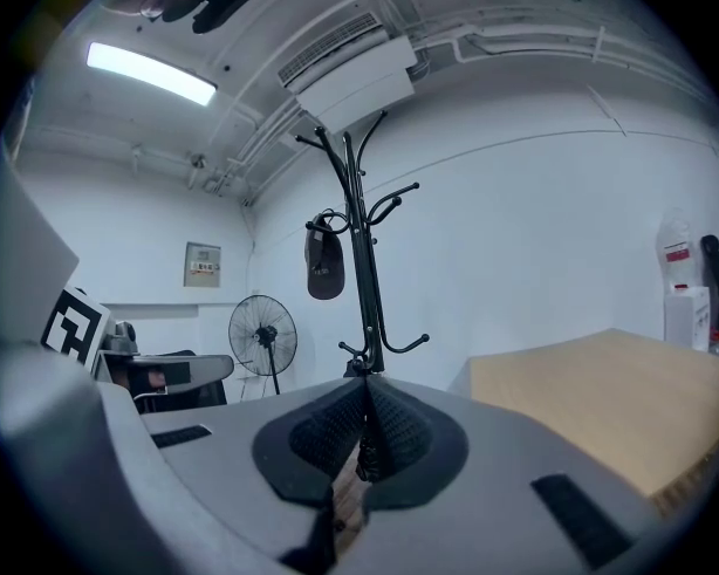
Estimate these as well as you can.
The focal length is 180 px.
Relative to the camera, is point column 244, row 289 farther off than point column 282, row 287?
yes
What distance is point column 310, row 339 from the camera at, in feet?
5.7 feet
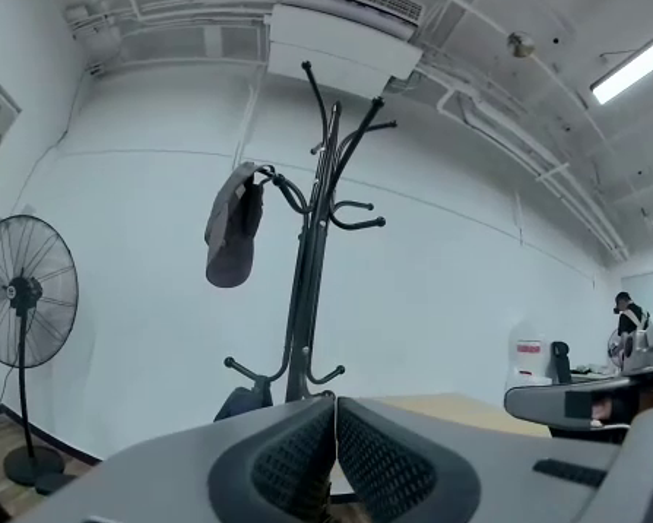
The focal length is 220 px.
Relative to the camera, is point column 221, row 113 farther off than point column 459, row 360?
yes
What distance is point column 453, row 252 from the camera at, in feet?
5.1 feet
